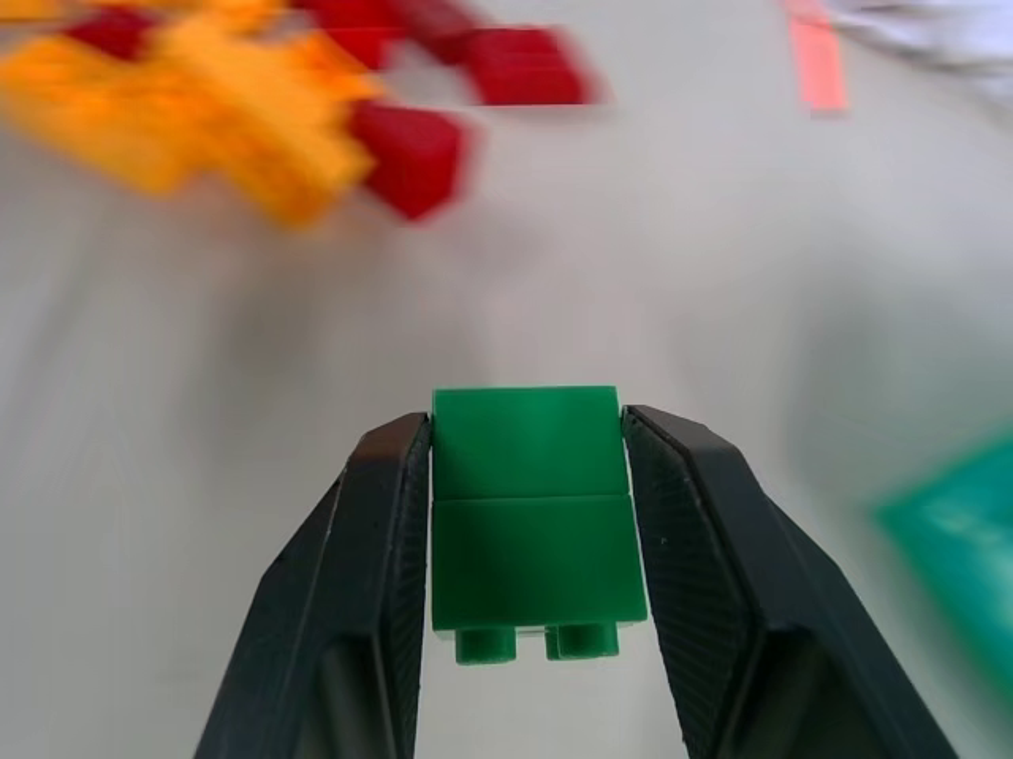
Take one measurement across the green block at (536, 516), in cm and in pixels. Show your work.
Actual size ≈ 3.7 cm
Endpoints: (533, 388), (540, 626)
Apparent size = √((540 − 533)² + (626 − 388)²) = 238 px
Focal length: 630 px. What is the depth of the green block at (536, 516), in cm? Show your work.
Depth = focal length × actual size ÷ apparent size = 630 × 3.7 ÷ 238 = 9.8 cm
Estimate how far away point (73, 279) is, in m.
0.187
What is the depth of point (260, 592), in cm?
6.3
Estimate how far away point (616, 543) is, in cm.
9.3
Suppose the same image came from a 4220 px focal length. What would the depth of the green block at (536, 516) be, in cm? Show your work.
Depth = focal length × actual size ÷ apparent size = 4220 × 3.7 ÷ 238 = 65.6 cm
